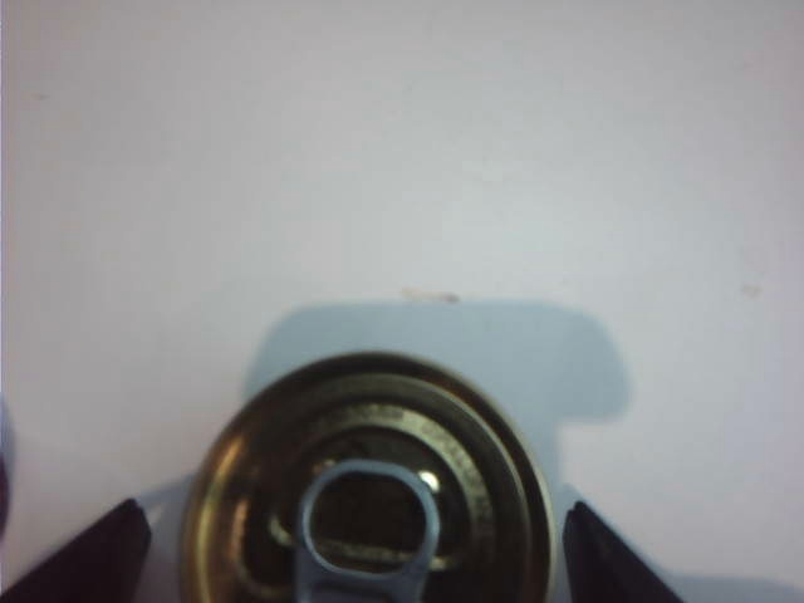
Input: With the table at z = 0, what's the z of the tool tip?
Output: Around 24 millimetres
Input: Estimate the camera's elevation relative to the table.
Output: Around 125 millimetres
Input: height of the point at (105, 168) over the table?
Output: Around 0 millimetres
